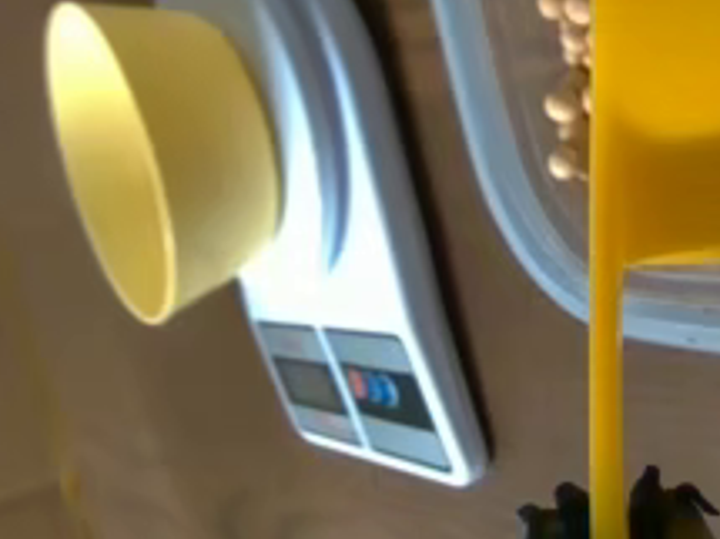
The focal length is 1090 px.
Prompt: Quick one: depth of the surface at 18,520? Spell it out.
Response: one hundred seventeen centimetres

Prompt: Quick one: depth of the surface at 138,249? Spell it out.
Response: forty-six centimetres

Prompt: Quick one: depth of the surface at 406,467? Spell it out.
Response: forty-three centimetres

